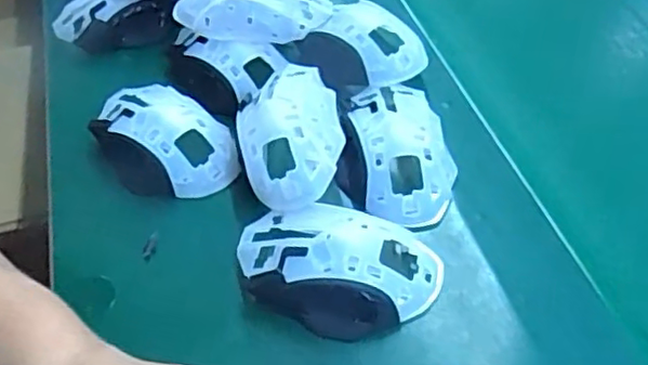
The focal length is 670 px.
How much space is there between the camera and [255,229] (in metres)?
0.41

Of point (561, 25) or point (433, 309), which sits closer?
point (433, 309)

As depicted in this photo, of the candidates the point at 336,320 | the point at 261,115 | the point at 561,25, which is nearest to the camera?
the point at 336,320

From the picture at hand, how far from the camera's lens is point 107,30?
1.767 feet

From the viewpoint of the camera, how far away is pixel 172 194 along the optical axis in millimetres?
443

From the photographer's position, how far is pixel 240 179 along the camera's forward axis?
0.45 meters

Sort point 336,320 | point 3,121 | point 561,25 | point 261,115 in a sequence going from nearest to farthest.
point 336,320 → point 261,115 → point 3,121 → point 561,25

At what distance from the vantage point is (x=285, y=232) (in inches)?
15.42

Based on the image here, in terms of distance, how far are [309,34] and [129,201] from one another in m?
0.17

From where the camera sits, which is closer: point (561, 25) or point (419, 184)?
point (419, 184)

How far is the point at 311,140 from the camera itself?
411mm

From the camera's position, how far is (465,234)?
415 mm

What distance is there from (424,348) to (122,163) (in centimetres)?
24.0

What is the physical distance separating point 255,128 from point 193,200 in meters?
0.07

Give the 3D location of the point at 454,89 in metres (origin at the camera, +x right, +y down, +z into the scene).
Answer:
(0.098, -0.070, 0.495)

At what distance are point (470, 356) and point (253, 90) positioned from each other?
23.1 centimetres

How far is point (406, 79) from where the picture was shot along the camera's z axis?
472 millimetres

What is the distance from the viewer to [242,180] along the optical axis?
1.461ft

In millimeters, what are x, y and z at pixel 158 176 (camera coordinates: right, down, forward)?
(-110, -5, 445)

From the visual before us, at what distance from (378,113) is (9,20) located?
81.1 centimetres

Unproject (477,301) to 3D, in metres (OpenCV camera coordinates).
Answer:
(0.087, 0.067, 0.385)

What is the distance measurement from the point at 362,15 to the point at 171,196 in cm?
19.0

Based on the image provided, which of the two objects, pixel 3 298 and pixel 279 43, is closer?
pixel 3 298
